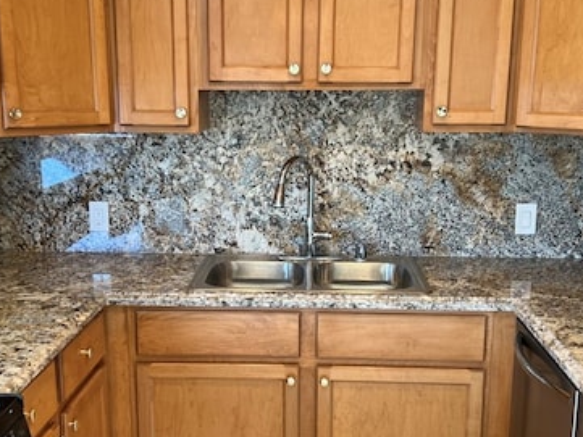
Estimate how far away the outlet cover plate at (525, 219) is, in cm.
288.1
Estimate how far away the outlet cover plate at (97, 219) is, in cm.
297.7
